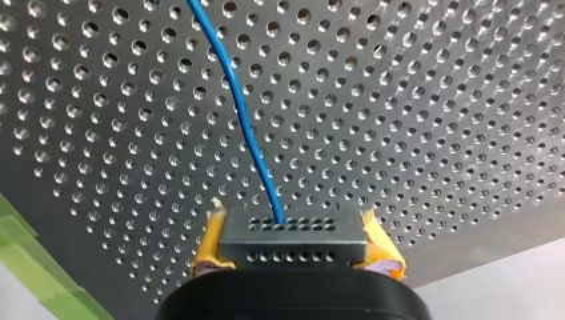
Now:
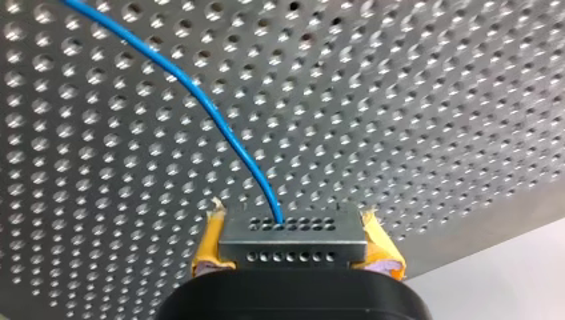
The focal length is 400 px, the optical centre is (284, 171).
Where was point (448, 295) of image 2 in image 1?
[500, 292]
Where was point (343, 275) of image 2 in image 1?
on the gripper
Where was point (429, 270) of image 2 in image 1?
[489, 261]
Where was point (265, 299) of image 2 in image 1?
on the gripper
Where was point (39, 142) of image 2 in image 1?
[155, 76]
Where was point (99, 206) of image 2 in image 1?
[194, 153]
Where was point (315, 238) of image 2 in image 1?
on the gripper
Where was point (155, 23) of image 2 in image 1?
out of view
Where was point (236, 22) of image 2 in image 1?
out of view
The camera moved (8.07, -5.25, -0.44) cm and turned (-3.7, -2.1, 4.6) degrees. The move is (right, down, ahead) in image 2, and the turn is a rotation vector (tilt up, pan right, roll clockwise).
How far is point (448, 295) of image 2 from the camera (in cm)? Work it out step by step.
Same point in image 1: (500, 292)
Lens distortion: small
With the camera's turn undone = (500, 292) rotated by (3.7, 2.1, -4.6) degrees = (524, 248)
Parallax in x = 524 - 448 = 76 px
Pixels from centre = 524 - 284 = 240 px
Depth = (focal length × move right - pixels from centre × move ahead) / parallax = (400 × 8.07 - 240 × (-0.44)) / 76 = (3228 - (-105.6)) / 76 = 3333.6 / 76 = 43.9 cm
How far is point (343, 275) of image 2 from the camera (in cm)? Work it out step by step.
Same point in image 1: it moves with the camera, so can't triangulate
Depth by eye ≈ 8.5 cm
